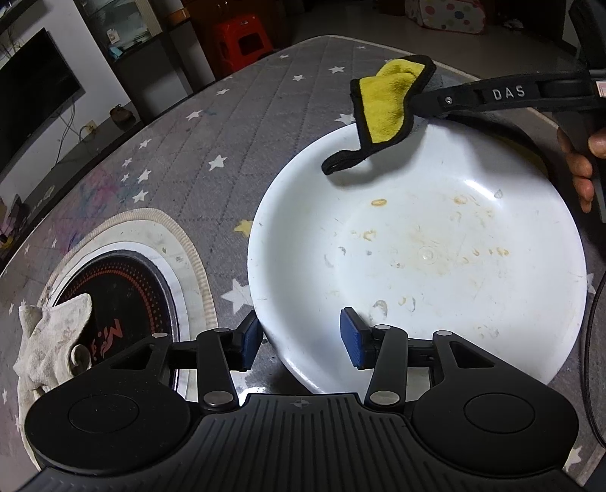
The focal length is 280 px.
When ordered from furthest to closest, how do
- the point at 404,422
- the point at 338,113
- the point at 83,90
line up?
the point at 83,90, the point at 338,113, the point at 404,422

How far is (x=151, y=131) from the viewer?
385mm

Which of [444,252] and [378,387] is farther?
[444,252]

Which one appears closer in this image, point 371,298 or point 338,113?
point 371,298

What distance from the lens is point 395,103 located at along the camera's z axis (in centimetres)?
19.1

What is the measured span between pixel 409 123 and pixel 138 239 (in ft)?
0.899

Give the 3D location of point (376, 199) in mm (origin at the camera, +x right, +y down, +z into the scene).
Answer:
(55, -36, 202)

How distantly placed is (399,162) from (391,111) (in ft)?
0.136

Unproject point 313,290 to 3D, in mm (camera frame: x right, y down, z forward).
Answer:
(7, 24, 164)

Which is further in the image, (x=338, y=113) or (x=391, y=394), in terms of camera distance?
(x=338, y=113)

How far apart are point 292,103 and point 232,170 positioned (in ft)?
0.423

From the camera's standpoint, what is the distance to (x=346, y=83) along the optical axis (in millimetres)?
328

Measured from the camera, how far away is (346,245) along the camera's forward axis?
0.187 m

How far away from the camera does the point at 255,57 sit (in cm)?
162.0

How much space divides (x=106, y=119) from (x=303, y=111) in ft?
6.697

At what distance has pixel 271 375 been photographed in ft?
0.543

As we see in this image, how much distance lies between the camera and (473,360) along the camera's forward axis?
7.7 centimetres

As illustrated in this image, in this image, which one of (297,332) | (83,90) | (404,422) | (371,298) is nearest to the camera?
(404,422)

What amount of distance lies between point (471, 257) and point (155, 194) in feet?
1.030

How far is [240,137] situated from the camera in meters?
0.306

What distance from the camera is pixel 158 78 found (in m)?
1.508

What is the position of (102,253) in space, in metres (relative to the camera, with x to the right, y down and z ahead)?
(-0.227, 0.005, 0.266)

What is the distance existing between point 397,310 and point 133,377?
0.143 metres
